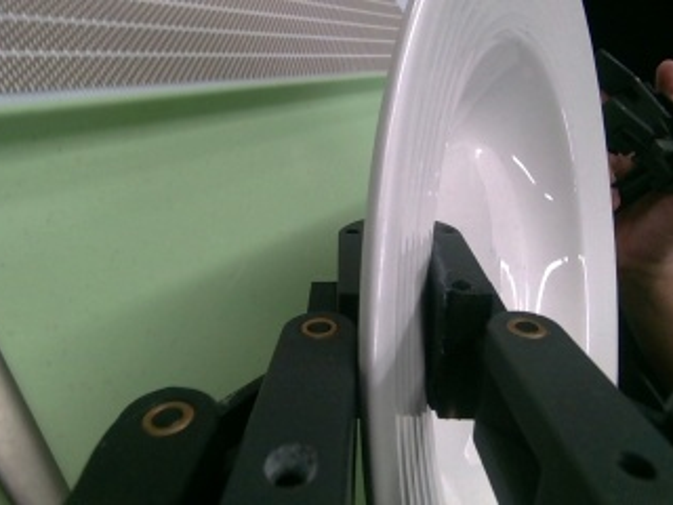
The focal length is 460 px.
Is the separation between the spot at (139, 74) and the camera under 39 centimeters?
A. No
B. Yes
B
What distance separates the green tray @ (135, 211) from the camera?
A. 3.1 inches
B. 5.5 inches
B
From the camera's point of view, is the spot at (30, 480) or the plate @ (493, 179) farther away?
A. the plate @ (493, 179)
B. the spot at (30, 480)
A
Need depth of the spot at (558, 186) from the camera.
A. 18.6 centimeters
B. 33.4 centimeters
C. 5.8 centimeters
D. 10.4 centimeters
A
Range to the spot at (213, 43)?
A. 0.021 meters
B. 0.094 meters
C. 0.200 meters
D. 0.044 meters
C
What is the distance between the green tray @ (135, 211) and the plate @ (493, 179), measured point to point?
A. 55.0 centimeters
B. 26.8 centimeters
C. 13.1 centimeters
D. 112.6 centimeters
C
